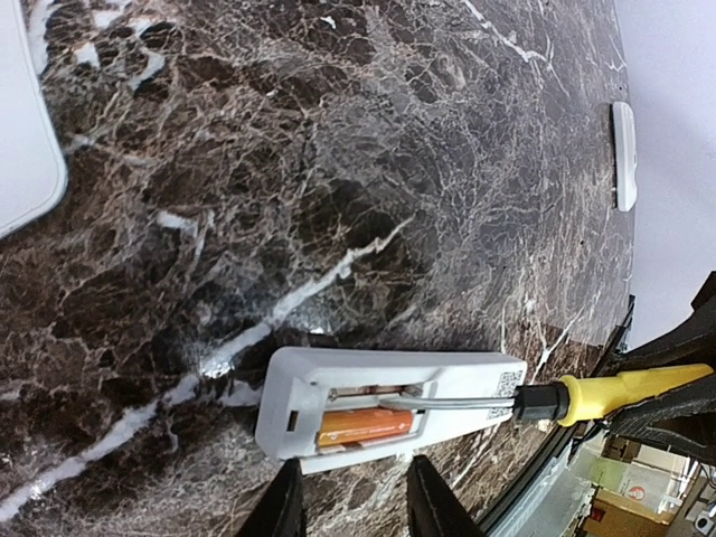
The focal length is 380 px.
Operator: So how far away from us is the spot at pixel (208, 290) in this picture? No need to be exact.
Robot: It's 10 centimeters away.
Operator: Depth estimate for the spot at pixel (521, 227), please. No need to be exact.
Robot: Somewhere near 21 centimeters.
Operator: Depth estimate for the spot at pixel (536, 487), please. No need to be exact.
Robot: It's 33 centimeters away.
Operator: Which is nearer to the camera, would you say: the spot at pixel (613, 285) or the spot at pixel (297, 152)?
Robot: The spot at pixel (297, 152) is closest.
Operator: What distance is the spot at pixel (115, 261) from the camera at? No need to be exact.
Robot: The depth is 8 centimeters.
